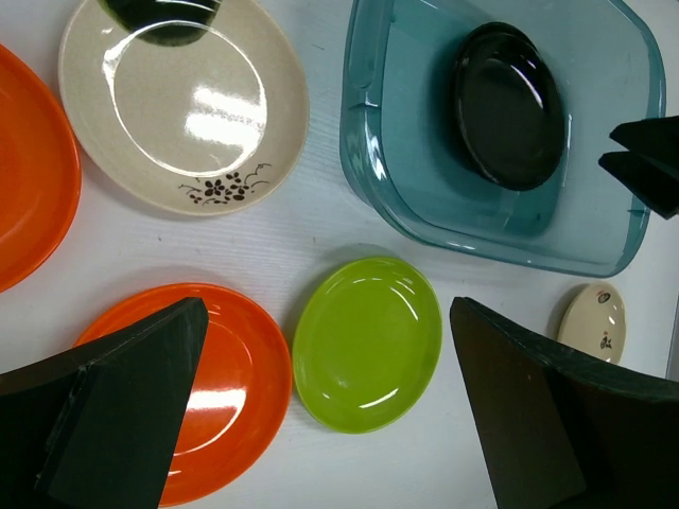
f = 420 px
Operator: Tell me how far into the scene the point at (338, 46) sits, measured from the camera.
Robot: 32 cm
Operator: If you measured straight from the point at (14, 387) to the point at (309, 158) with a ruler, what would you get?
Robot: 27 cm
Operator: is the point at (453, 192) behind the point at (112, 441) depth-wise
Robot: Yep
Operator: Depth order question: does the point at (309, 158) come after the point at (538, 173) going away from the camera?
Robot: Nope
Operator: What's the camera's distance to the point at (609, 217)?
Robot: 44 cm
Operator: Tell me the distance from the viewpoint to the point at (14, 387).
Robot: 7 cm
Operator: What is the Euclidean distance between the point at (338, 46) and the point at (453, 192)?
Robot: 17 cm
